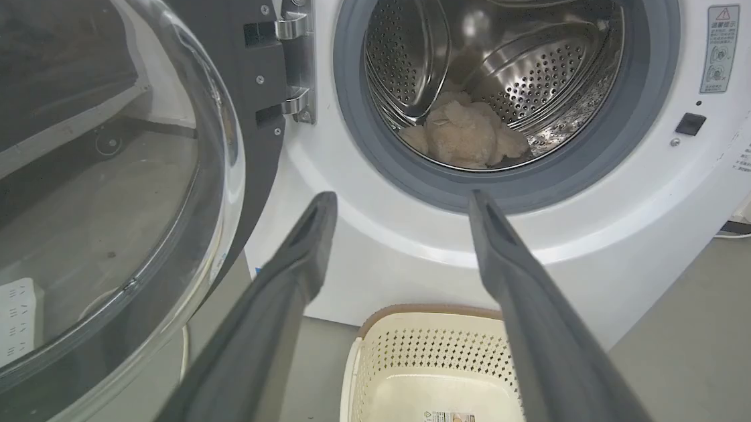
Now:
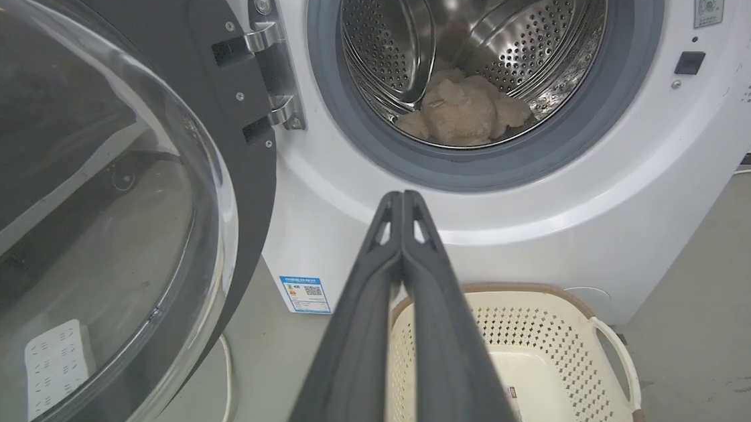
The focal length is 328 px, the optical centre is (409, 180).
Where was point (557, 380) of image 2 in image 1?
[518, 414]
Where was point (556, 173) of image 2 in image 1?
[549, 208]
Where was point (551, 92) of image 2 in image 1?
[550, 131]
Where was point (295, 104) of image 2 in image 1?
[309, 97]
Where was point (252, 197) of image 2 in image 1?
[250, 183]
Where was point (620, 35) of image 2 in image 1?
[631, 88]
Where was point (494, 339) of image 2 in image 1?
[461, 364]
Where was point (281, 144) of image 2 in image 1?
[288, 134]
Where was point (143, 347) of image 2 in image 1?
[111, 319]
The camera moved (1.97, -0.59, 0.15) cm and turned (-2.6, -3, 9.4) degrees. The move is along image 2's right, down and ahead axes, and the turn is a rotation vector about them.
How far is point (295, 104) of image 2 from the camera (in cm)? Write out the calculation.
Same point in image 1: (309, 97)
Lens distortion: small
With the camera's turn undone = (309, 97) rotated by (2.6, 3, -9.4) degrees = (313, 99)
Disparity in x = 313 − 295 = 18 px
Pixels from centre = 313 − 409 = -96 px
Depth = (focal length × move right − pixels from centre × move ahead) / disparity = (328 × 1.97 − (-96) × 0.15) / 18 = (646.16 − (-14.4)) / 18 = 660.56 / 18 = 36.7 cm
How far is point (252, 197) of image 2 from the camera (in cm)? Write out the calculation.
Same point in image 1: (250, 183)
Lens distortion: small
With the camera's turn undone = (250, 183) rotated by (2.6, 3, -9.4) degrees = (272, 192)
Disparity in x = 272 − 252 = 20 px
Pixels from centre = 272 − 409 = -137 px
Depth = (focal length × move right − pixels from centre × move ahead) / disparity = (328 × 1.97 − (-137) × 0.15) / 20 = (646.16 − (-20.55)) / 20 = 666.71 / 20 = 33.3 cm
